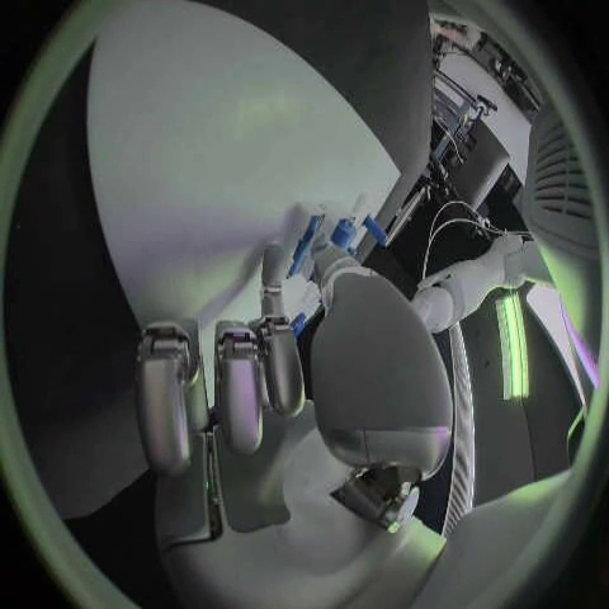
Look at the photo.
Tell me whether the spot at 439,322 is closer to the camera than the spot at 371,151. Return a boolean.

false

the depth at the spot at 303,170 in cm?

9.9 cm

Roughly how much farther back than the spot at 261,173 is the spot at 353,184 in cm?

7.7 cm

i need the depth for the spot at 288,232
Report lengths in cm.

13.1 cm

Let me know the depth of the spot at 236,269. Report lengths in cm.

11.3 cm

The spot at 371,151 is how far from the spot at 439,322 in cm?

35.3 cm

